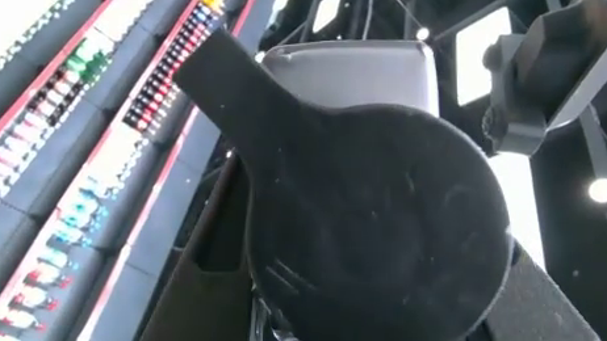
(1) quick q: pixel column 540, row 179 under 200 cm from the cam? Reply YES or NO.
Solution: NO
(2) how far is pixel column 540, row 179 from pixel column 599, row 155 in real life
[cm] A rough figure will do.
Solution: 41 cm
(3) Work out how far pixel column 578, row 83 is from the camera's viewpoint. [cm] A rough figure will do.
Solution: 25 cm
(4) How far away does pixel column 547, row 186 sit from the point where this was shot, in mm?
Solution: 3237 mm
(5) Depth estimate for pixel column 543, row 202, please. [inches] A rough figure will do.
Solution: 126 in
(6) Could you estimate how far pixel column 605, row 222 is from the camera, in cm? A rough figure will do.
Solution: 289 cm
